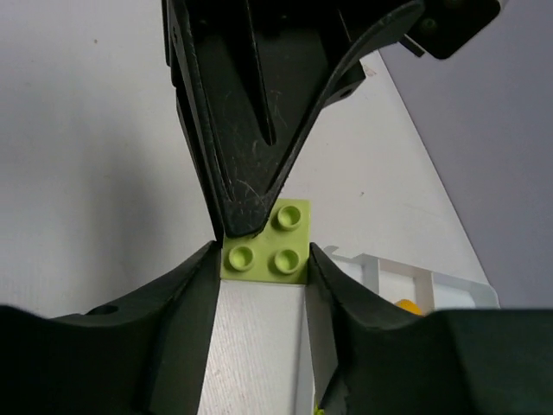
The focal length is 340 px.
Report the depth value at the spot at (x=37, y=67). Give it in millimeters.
388 millimeters.

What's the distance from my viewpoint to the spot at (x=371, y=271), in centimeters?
41.4 centimeters.

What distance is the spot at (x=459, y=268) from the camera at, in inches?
19.4 inches.

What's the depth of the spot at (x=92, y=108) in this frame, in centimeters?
39.2 centimeters.

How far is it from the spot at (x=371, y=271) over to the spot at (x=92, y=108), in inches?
15.2 inches.

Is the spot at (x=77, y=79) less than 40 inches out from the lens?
Yes.

